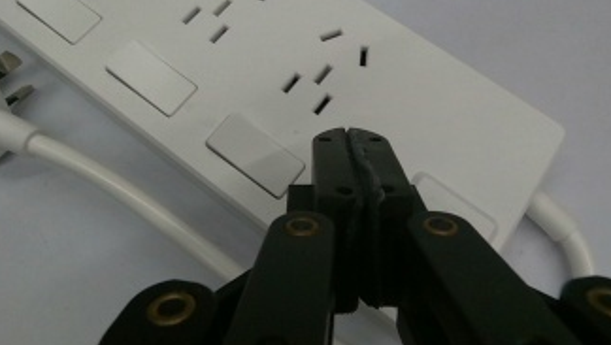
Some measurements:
Operator: Is the surface at (21, 49) farther from the camera than the surface at (445, 125), or is it the other way around?
Robot: The surface at (21, 49)
Operator: At what distance from the camera does the surface at (408, 174) appear, in cm?
Robot: 12.6 centimeters
Operator: the depth at the surface at (521, 21), in cm?
Robot: 17.1 centimeters
Operator: The surface at (2, 2) farther than the surface at (349, 283) by, in cm?
Robot: 6.4 centimeters
Operator: Compute the depth of the surface at (511, 123) in camera coordinates. (in cm)
Robot: 13.0 centimeters
Operator: Now find how far the surface at (21, 49) is from the surface at (511, 123). (in cm)
Robot: 18.7 centimeters
